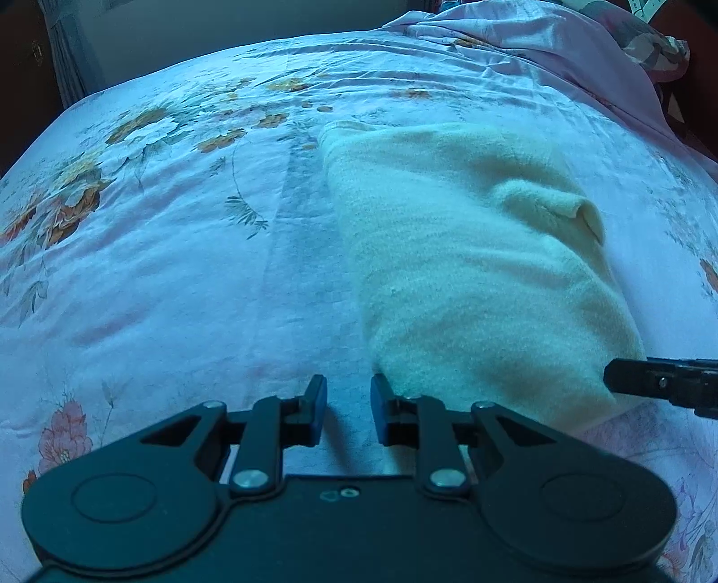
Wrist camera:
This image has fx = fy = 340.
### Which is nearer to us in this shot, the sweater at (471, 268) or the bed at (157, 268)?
The sweater

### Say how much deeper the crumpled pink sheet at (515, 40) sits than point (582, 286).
34.7cm

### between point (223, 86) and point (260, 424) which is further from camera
Point (223, 86)

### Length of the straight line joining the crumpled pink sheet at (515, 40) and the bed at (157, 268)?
81.5cm

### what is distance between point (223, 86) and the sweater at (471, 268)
57.4cm

